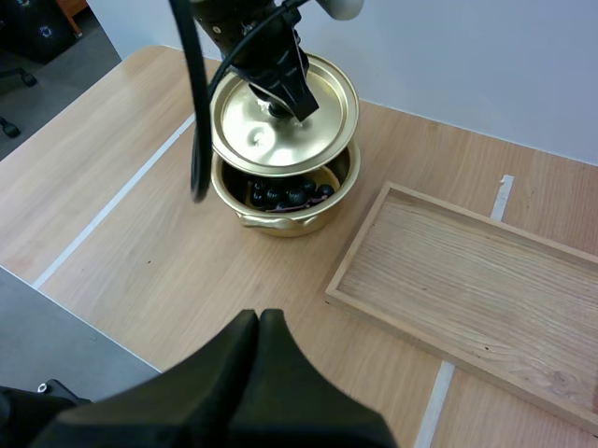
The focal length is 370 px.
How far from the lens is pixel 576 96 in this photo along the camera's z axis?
396 millimetres

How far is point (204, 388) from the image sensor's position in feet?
0.214

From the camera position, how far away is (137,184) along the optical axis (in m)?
0.494

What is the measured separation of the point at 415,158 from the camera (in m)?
0.477

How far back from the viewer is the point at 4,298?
4.074 feet

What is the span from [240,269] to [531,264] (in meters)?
0.311

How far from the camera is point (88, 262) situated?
434mm

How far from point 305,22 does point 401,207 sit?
0.285 m

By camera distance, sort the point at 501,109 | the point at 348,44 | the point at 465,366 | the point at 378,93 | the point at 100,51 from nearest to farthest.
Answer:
1. the point at 465,366
2. the point at 501,109
3. the point at 348,44
4. the point at 378,93
5. the point at 100,51

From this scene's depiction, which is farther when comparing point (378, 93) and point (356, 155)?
point (378, 93)

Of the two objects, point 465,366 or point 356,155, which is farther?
point 356,155

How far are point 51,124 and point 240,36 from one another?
0.474m

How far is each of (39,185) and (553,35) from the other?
0.655 meters

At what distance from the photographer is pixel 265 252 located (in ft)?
1.384

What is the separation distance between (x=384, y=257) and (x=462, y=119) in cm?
23.7

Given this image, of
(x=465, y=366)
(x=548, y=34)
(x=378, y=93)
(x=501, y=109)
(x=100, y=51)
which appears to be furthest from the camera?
(x=100, y=51)

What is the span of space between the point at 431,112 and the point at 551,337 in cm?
31.7

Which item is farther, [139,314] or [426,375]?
[139,314]

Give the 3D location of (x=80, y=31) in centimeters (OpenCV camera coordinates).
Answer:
(-126.5, -112.2, 206.1)

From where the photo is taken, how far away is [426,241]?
1.317 ft

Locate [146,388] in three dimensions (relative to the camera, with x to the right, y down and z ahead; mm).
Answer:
(-28, 29, 64)

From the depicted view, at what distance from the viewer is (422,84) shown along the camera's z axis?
47.6 centimetres

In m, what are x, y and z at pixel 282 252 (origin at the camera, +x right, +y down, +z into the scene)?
(-0.022, 0.029, 0.420)
